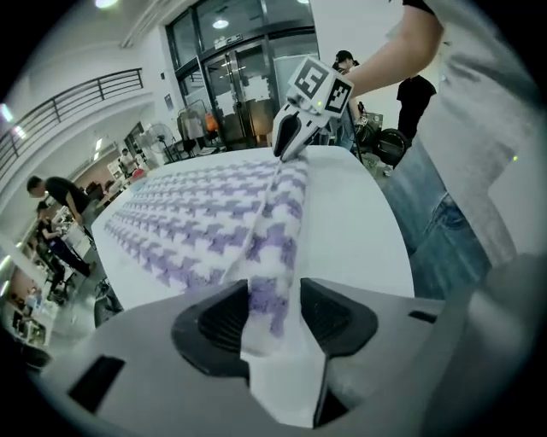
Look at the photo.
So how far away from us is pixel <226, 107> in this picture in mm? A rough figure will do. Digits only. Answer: 2795
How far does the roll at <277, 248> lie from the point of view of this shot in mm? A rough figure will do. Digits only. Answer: 119
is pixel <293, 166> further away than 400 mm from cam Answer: no
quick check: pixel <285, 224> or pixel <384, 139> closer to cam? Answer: pixel <285, 224>
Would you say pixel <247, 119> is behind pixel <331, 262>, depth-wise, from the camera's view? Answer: yes
